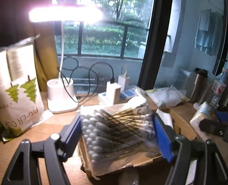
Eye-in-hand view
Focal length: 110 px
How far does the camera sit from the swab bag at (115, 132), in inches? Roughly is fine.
about 4 inches

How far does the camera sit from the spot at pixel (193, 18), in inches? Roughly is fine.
about 52 inches

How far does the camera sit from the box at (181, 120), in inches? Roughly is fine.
about 10 inches

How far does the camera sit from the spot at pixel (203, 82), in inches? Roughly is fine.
about 16 inches

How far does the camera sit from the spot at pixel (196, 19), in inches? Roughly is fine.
about 50 inches

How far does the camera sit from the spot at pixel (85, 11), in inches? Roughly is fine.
about 7 inches

